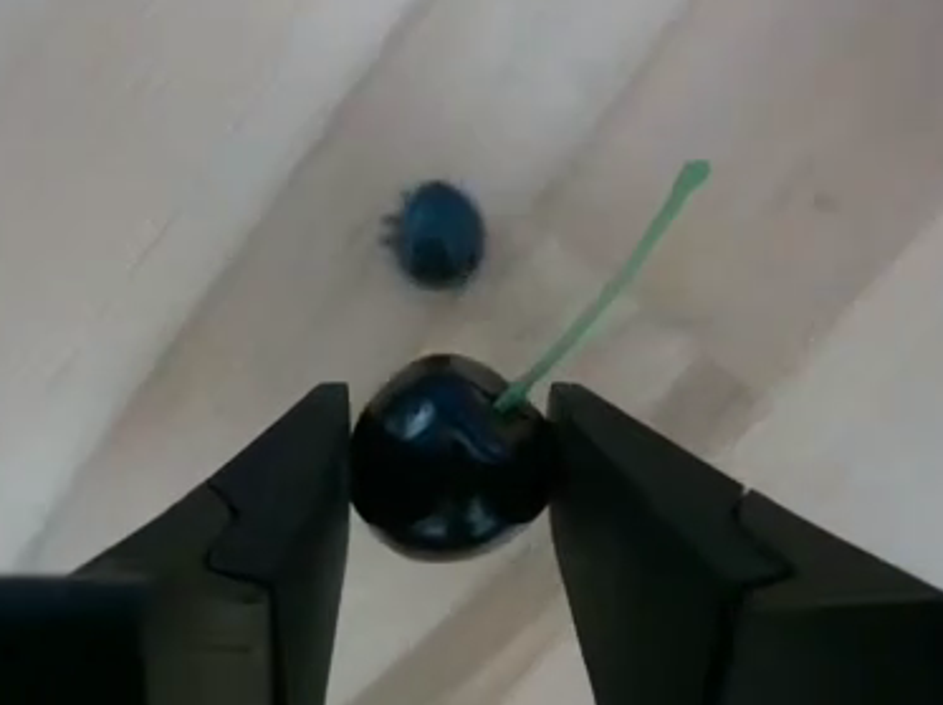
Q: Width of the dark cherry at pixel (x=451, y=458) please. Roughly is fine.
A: about 24 mm
